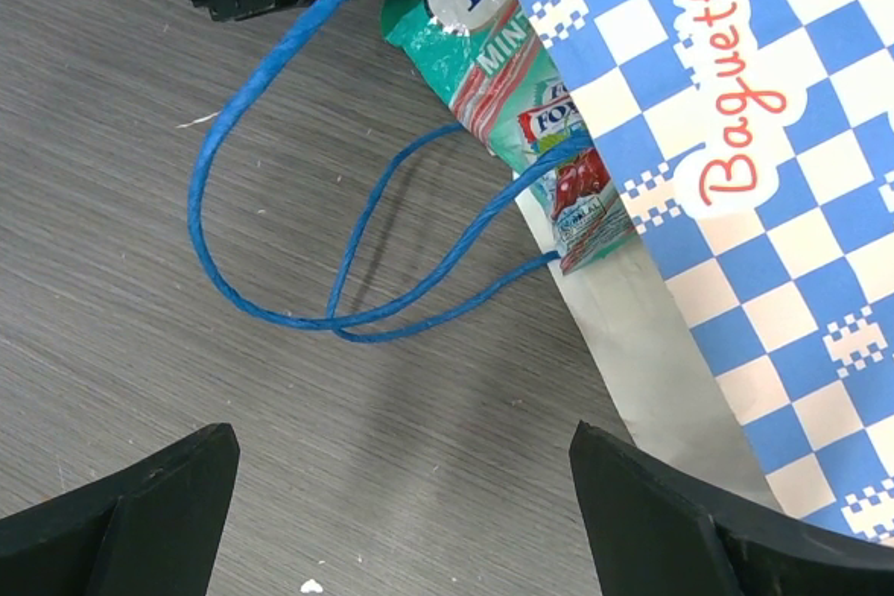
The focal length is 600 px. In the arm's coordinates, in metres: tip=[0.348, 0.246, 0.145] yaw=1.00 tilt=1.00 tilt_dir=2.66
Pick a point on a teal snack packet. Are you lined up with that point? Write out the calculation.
Teal snack packet: pixel (473, 47)
Where the gripper would land, going straight down: (445, 440)
Offset right in the picture ≈ 0.018 m
Offset up in the picture ≈ 0.163 m
Picture right, in the arm's axes = (cos(yaw), sin(yaw)) = (cos(1.00), sin(1.00)) = (0.540, 0.841)
Picture up, in the arm's axes = (-sin(yaw), cos(yaw)) = (-0.841, 0.540)
Move = offset right * picture right + offset up * picture up = 0.018 * (0.540, 0.841) + 0.163 * (-0.841, 0.540) = (-0.127, 0.103) m
Target = tip + move = (0.348, 0.246) + (-0.127, 0.103) = (0.221, 0.349) m
Length of the move = sqrt((-0.127)^2 + 0.103^2) = 0.164 m
Lined up (within 0.02 m)? 0.164 >= 0.02, so no
